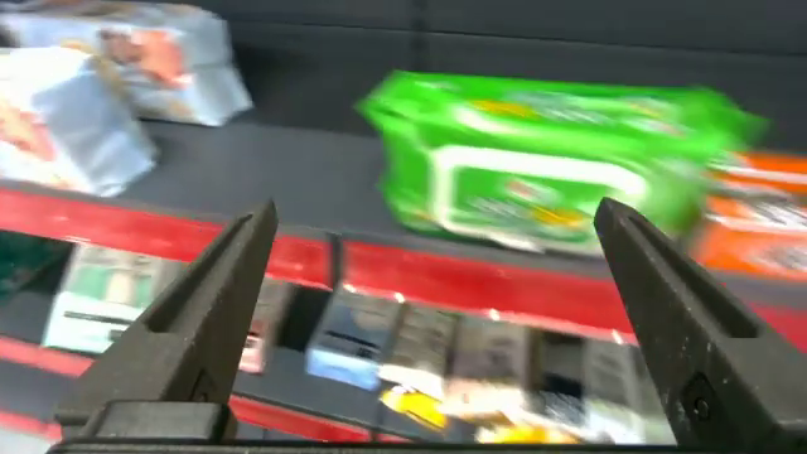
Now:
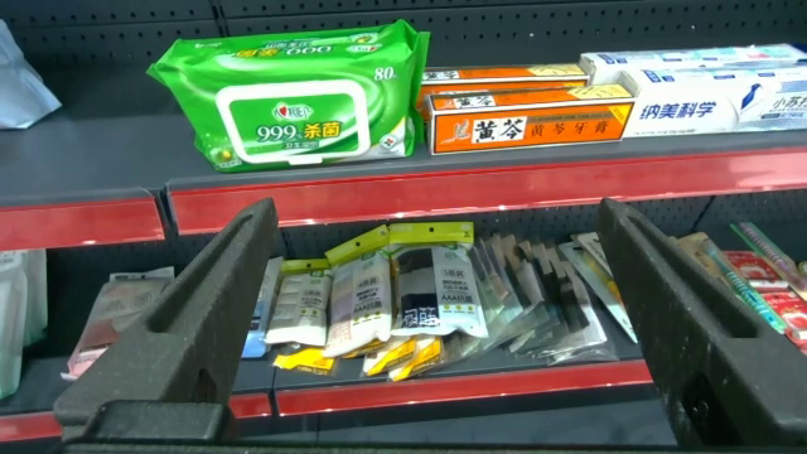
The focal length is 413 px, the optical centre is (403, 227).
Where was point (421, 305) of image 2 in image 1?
[562, 391]
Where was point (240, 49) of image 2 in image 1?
[474, 96]
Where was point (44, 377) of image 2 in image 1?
hidden
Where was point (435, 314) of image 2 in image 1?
[578, 408]
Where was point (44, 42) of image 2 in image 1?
[246, 35]
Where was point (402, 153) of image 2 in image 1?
hidden
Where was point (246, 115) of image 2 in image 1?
[465, 182]
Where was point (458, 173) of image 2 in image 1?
hidden
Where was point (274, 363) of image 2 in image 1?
[380, 399]
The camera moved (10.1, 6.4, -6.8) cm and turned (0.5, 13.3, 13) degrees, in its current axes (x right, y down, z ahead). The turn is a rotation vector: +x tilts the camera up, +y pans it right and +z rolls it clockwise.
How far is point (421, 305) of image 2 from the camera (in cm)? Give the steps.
Same point in image 1: (562, 391)
Lens distortion: small
Corrected for the turn = (562, 391) rotated by (-0.5, -13.3, -13) degrees = (491, 357)
Shift in x = 491 − 421 = 70 px
Pixels from centre = 491 − 403 = 88 px
Depth = (focal length × move right − pixels from centre × move ahead) / shift = (413 × 10.1 − 88 × (-6.8)) / 70 = (4171.3 − (-598.4)) / 70 = 4769.7 / 70 = 68.1 cm
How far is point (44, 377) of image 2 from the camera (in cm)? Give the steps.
Same point in image 1: hidden, so can't triangulate
Estimated depth ≈ 66.6 cm
